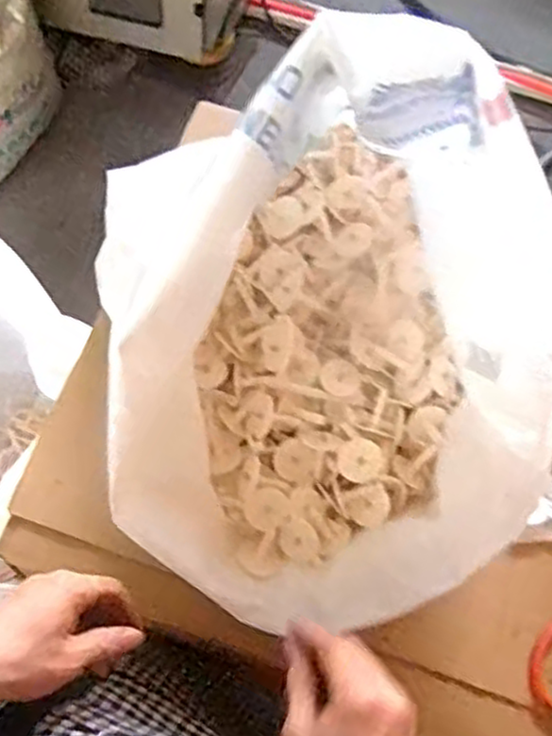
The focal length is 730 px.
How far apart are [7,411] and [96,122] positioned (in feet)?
2.438

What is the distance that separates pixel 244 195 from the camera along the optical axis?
485 mm

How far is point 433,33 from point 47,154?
4.724 feet

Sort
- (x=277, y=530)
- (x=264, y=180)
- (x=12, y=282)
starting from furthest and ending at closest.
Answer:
(x=12, y=282), (x=277, y=530), (x=264, y=180)

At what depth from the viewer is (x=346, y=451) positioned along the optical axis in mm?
616

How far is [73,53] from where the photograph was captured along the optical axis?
1.575 meters

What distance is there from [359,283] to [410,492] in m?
0.191

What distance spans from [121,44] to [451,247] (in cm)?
122.4

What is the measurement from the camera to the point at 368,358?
665mm

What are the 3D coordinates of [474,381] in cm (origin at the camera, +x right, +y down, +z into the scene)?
(14.4, 1.3, 55.8)

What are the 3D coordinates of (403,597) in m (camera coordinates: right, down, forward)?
(0.093, 0.171, 0.537)

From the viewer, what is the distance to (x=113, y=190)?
72.5cm

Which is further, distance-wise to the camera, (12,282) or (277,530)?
(12,282)

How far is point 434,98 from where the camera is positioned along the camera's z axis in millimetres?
520

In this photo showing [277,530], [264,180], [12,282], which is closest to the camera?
[264,180]

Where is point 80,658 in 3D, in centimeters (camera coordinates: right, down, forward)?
(-11.8, 17.6, 41.9)

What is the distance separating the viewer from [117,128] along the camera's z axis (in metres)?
1.730

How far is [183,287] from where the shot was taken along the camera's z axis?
0.495m

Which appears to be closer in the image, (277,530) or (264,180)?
(264,180)

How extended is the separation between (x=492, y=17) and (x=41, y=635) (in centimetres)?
207.6

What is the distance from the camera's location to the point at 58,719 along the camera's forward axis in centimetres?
43.7

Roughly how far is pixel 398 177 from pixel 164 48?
1.044 meters
